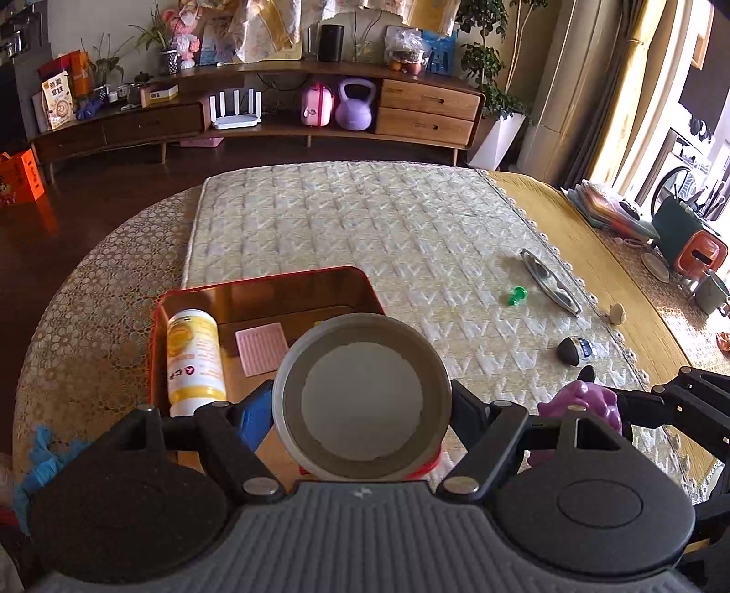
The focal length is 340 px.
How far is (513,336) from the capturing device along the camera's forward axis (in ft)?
1.15

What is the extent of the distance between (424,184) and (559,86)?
5.061ft

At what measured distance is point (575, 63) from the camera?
1.16m

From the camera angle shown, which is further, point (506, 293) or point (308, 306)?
point (506, 293)

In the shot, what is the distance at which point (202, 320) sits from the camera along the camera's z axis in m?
0.26

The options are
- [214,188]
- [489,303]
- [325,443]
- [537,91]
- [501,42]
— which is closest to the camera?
[325,443]

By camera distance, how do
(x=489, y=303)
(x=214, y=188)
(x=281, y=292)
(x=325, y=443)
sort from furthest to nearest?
(x=214, y=188) → (x=489, y=303) → (x=281, y=292) → (x=325, y=443)

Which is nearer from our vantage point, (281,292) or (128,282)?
(281,292)

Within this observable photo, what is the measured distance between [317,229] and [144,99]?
151.6cm

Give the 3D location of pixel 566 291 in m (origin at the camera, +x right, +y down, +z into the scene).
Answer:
(0.278, -0.017, 0.401)

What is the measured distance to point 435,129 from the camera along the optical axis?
1525 millimetres

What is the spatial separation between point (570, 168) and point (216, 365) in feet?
6.75

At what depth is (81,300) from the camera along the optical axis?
31.1 cm

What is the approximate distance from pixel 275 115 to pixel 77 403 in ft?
5.75

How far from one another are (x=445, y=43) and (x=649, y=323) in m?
1.77

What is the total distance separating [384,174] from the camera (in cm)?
56.0

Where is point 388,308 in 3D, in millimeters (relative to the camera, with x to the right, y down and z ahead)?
(29, 5, 358)

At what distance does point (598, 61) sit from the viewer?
1086 millimetres

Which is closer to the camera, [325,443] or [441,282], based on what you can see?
[325,443]

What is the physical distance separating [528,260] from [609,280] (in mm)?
182

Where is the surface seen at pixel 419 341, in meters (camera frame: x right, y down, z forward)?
(0.025, 0.016, 0.143)

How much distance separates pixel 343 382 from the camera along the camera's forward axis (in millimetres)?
141

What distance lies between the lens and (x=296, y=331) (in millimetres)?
313
